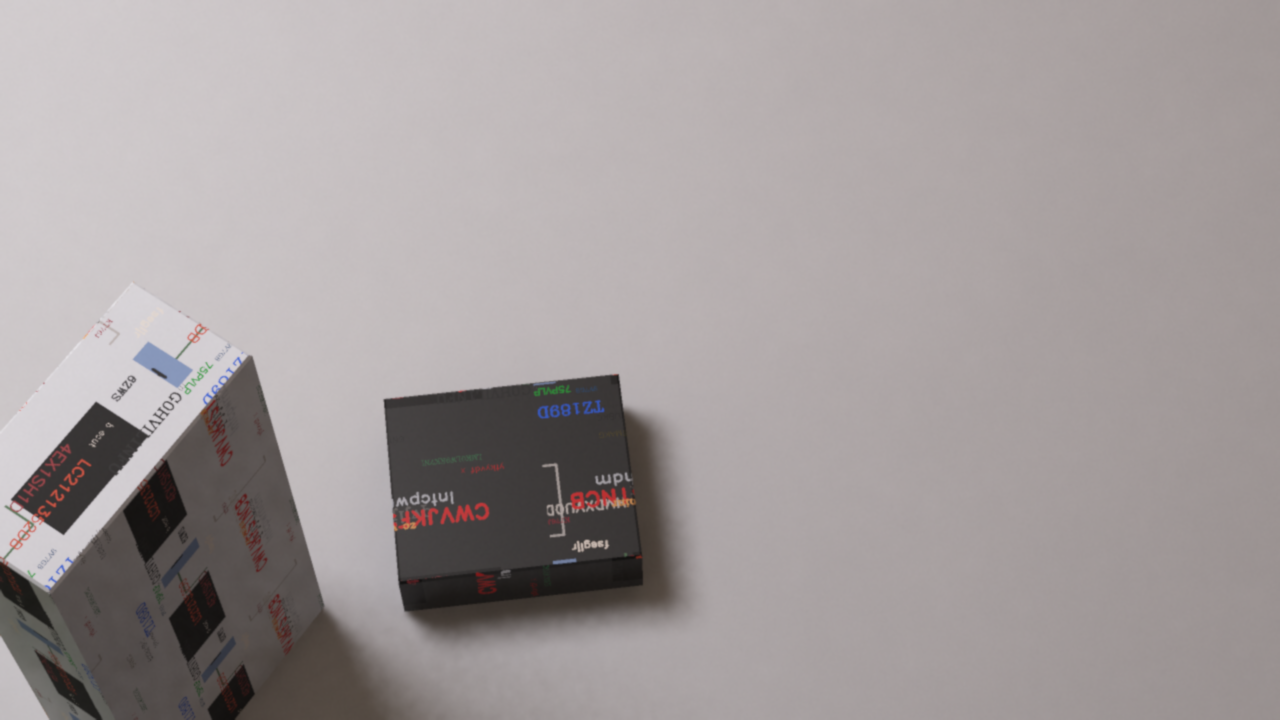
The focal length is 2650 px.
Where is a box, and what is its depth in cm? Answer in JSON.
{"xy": [512, 493], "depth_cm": 84.3}
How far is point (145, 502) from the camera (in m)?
0.69
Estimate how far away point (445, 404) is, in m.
0.86
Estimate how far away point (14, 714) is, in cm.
83.5
